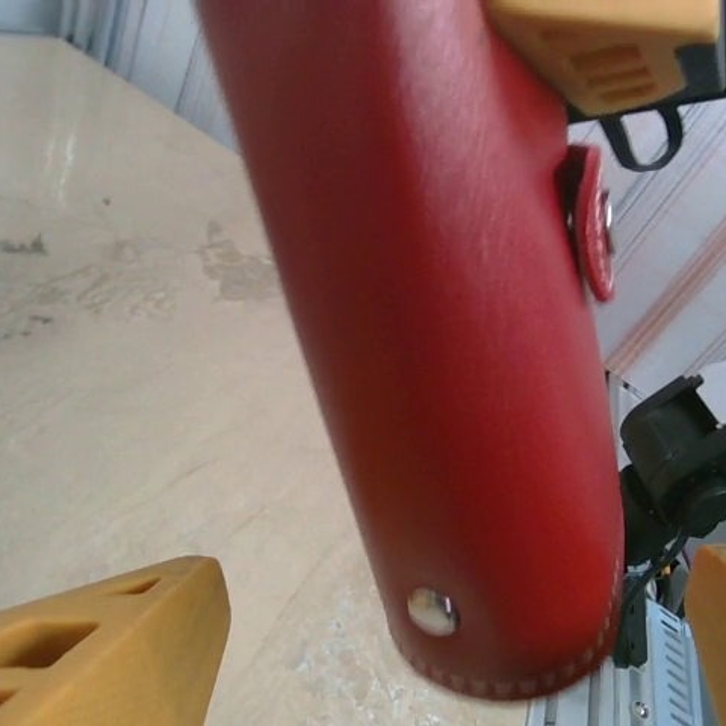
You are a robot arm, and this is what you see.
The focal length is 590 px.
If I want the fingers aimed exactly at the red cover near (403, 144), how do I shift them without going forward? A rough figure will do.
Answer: Left: 0cm, up: 7cm
